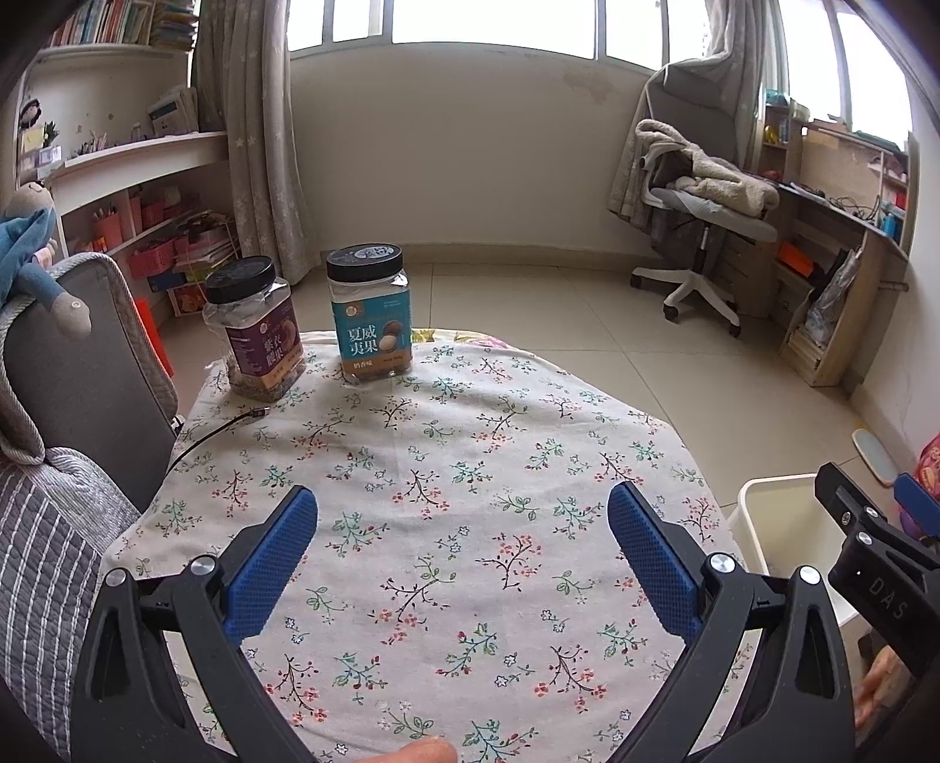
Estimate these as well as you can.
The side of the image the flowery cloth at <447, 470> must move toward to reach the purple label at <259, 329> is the left.
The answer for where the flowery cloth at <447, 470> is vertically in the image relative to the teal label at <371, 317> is down.
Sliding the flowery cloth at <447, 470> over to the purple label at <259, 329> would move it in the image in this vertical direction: up.
